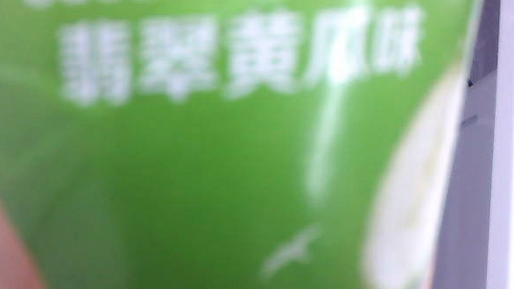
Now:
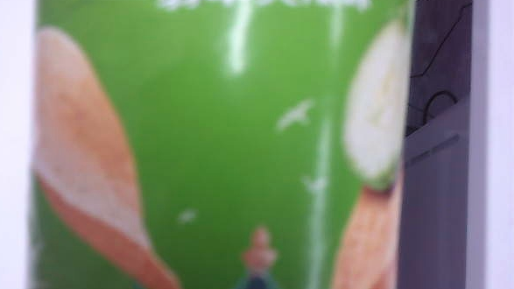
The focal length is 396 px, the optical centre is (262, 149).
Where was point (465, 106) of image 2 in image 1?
[484, 86]
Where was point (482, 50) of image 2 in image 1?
[513, 17]
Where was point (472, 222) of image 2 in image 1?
[495, 197]
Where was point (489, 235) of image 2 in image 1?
[513, 210]
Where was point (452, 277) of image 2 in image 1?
[464, 261]
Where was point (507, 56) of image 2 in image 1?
out of view
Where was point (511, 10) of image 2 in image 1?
out of view
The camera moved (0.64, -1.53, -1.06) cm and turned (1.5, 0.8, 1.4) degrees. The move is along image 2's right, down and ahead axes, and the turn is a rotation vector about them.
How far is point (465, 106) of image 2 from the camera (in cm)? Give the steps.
Same point in image 1: (484, 86)
Lens distortion: small
Corrected for the turn = (484, 86) rotated by (-1.5, -0.8, -1.4) degrees = (474, 92)
Parallax in y = 92 - 106 = -14 px
Pixels from centre = 92 - 149 = -57 px
Depth = (focal length · move down - pixels from centre · move ahead) / parallax = (396 · (-1.53) - (-57) · (-1.06)) / (-14) = (-605.88 - 60.42) / (-14) = -666.3 / (-14) = 47.6 cm
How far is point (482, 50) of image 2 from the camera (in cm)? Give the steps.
Same point in image 1: (513, 17)
Lens distortion: small
Corrected for the turn = (513, 17) rotated by (-1.5, -0.8, -1.4) degrees = (500, 24)
Parallax in y = 24 - 50 = -26 px
Pixels from centre = 24 - 149 = -125 px
Depth = (focal length · move down - pixels from centre · move ahead) / parallax = (396 · (-1.53) - (-125) · (-1.06)) / (-26) = (-605.88 - 132.5) / (-26) = -738.38 / (-26) = 28.4 cm
